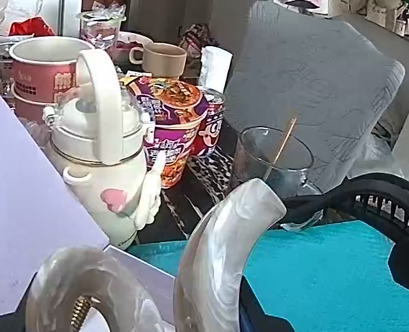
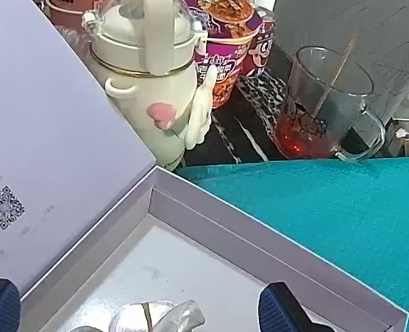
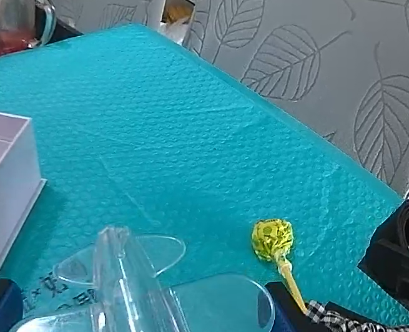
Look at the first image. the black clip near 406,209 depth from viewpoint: 13 cm.
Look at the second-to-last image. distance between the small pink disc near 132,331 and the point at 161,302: 3 cm.
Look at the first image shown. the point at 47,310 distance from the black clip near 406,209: 12 cm.
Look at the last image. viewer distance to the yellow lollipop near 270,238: 23 cm.
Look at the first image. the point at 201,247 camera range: 11 cm.
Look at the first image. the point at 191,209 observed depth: 47 cm.
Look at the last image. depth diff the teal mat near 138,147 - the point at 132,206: 4 cm.
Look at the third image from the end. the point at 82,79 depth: 31 cm.
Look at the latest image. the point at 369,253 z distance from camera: 16 cm.
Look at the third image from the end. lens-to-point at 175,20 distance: 305 cm.
